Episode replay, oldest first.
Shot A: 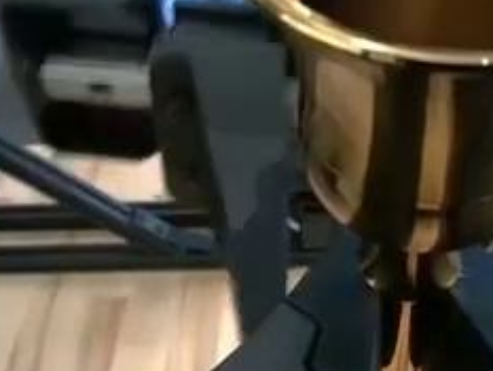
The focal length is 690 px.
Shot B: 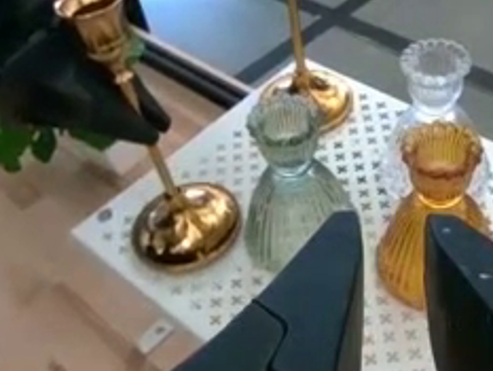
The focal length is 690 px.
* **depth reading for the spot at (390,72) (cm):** 203.0
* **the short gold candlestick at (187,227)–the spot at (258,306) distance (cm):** 34.2
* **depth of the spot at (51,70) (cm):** 35.4
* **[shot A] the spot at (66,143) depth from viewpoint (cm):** 19.4
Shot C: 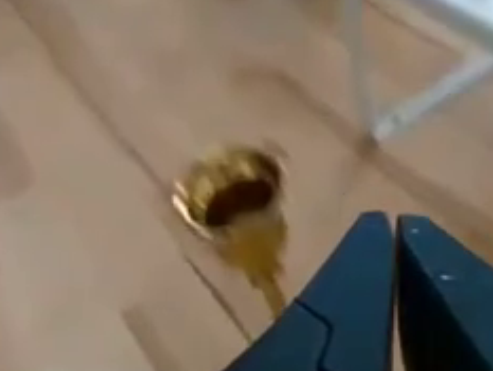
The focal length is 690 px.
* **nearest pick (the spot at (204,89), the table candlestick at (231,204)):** table candlestick at (231,204)
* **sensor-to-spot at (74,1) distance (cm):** 61.6
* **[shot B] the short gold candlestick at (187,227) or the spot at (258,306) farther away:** short gold candlestick at (187,227)
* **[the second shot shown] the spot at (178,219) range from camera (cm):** 42.0
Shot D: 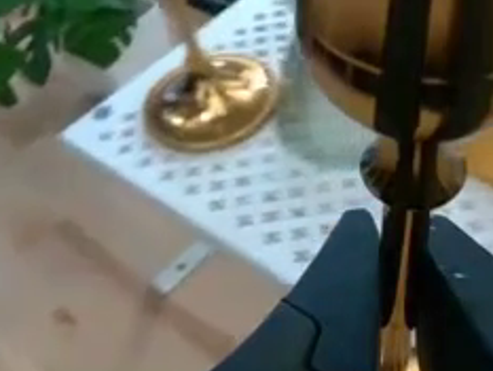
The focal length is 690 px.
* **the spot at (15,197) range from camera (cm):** 53.7
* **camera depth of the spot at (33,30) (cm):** 51.1
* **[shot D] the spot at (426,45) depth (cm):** 7.3
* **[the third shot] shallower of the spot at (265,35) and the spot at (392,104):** spot at (392,104)
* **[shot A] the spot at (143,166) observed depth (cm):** 77.7
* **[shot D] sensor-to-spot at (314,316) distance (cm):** 7.3
